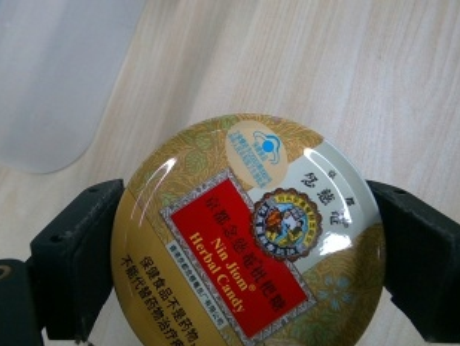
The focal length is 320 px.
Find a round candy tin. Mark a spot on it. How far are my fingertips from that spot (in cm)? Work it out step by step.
Where the fingertips would meet: pixel (240, 200), depth ≈ 11.4 cm
Round candy tin: pixel (249, 234), depth ≈ 7.8 cm
Ahead = object depth - fingertip depth = 7.8 - 11.4 = -3.6 cm
Right of the fingertips ≈ -0.1 cm
Down from the fingertips ≈ 0.6 cm
Distance = sqrt(ahead^2 + right^2 + down^2) = sqrt((-3.6)^2 + (-0.1)^2 + 0.6^2) = 3.7 cm
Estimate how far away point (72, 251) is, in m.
0.066
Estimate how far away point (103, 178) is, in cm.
17.0
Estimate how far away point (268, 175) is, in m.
0.079
